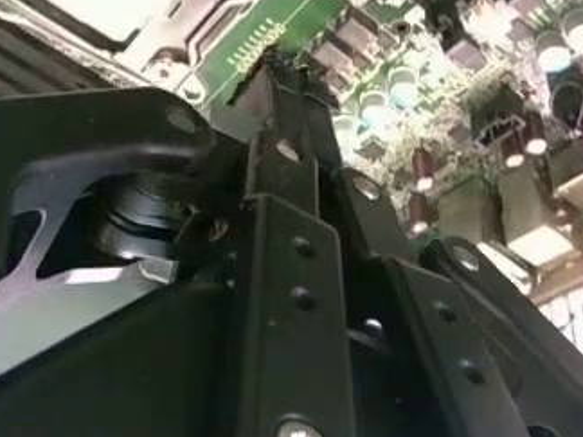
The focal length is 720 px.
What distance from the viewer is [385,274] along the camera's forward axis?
9.9cm

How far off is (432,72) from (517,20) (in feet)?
0.093

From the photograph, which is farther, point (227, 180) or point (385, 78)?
point (385, 78)

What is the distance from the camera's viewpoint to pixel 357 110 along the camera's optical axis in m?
0.223

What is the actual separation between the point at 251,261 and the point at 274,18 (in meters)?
0.130

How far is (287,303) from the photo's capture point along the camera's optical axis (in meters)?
0.081

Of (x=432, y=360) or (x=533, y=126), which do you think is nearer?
(x=432, y=360)

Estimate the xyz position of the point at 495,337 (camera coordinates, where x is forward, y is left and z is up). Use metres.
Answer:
(0.107, -0.029, -0.017)

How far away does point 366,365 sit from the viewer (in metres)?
0.090

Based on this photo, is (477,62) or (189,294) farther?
(477,62)

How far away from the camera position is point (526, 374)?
103 millimetres

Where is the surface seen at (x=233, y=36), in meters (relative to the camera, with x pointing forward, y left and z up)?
(0.205, 0.017, 0.053)

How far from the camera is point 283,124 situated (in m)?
0.130

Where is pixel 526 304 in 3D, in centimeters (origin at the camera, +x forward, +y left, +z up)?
(11.6, -3.6, -1.3)

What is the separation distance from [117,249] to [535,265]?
157 mm

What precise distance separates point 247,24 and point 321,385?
148 millimetres

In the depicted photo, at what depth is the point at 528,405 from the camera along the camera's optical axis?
0.330ft

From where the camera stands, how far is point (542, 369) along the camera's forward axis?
10.3cm

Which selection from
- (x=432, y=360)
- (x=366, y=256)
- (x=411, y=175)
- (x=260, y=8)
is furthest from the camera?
(x=411, y=175)

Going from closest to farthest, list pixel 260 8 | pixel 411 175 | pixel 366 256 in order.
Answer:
pixel 366 256, pixel 260 8, pixel 411 175

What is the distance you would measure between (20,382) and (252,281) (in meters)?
0.028

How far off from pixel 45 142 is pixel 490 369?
0.199 ft

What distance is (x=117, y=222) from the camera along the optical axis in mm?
107
